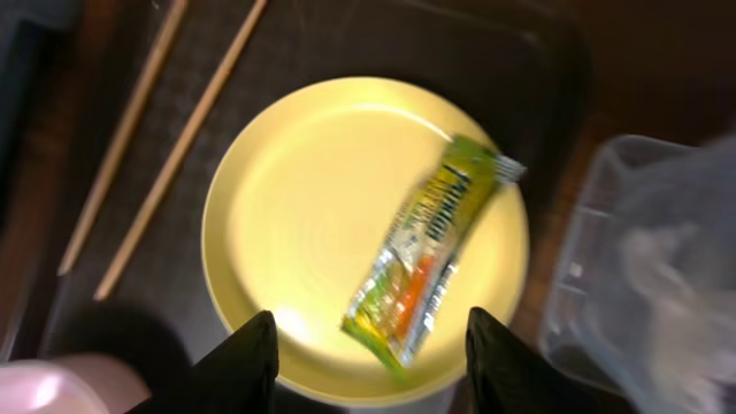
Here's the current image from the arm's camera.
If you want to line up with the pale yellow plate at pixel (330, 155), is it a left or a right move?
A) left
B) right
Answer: A
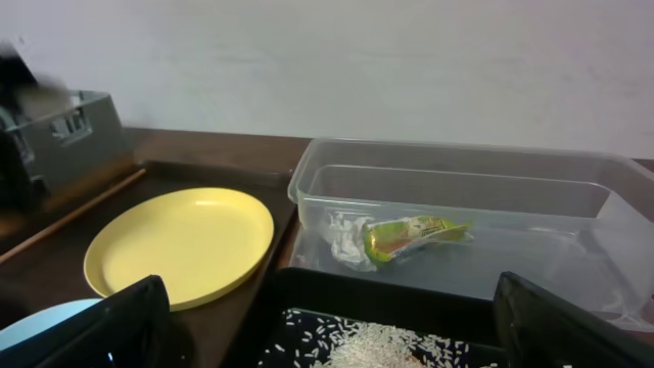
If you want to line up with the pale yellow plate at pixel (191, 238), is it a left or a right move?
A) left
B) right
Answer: A
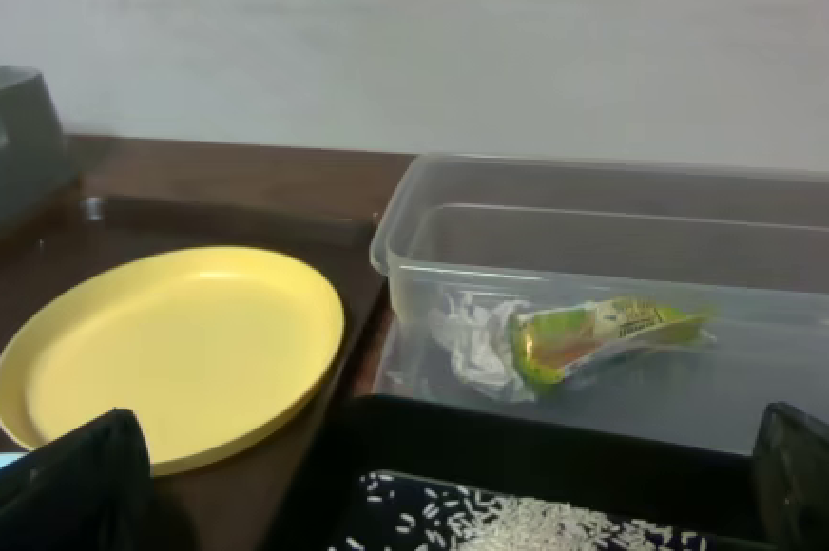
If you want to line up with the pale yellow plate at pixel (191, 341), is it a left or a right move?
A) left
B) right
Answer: A
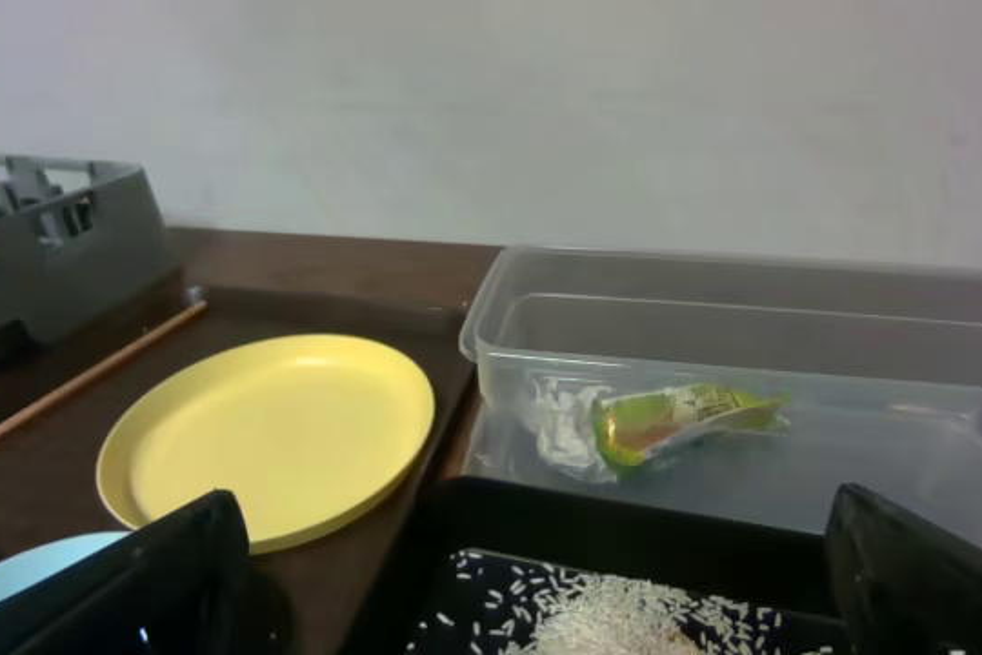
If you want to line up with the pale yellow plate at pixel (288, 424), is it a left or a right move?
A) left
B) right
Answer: A
